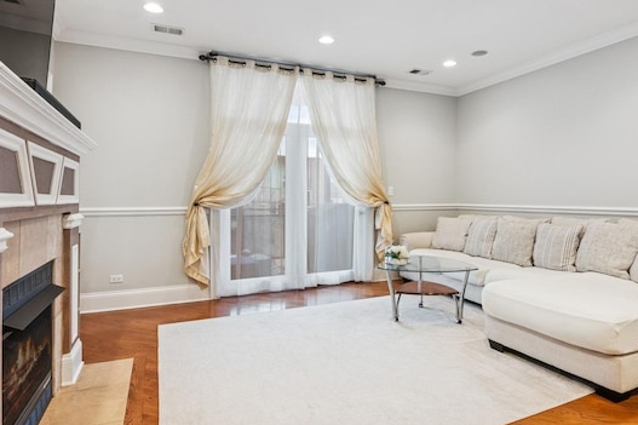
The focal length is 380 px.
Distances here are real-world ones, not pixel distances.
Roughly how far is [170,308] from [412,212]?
3.30 metres

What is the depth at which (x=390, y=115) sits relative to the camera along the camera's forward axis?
516 centimetres

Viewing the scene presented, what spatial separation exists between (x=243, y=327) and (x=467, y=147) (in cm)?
397

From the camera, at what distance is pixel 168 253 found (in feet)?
13.6

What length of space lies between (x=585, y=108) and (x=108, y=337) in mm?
4981

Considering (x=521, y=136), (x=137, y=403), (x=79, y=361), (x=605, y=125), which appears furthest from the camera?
(x=521, y=136)

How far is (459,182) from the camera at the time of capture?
555 centimetres

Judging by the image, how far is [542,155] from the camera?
426 centimetres

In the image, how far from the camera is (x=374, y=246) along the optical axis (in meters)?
5.07

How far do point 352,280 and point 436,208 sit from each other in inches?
65.4

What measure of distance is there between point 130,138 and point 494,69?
171 inches

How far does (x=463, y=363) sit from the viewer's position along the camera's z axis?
8.29 ft

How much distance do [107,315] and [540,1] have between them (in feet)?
15.6

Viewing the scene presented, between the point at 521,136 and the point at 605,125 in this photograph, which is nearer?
the point at 605,125

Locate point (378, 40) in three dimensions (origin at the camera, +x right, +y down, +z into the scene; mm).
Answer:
(621, -1787, 3850)

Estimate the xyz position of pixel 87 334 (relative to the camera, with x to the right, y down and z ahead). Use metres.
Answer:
(-1.87, 0.99, 3.23)

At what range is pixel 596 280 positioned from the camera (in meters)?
2.89

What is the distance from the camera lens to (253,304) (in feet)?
13.4

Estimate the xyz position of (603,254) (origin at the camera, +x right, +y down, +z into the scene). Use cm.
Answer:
(247, 37, 315)

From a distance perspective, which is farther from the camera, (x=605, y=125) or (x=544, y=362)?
(x=605, y=125)

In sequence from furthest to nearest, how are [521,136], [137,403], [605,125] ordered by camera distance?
[521,136]
[605,125]
[137,403]

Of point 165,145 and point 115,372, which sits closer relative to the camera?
point 115,372

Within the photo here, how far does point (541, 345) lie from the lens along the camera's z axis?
7.82 feet
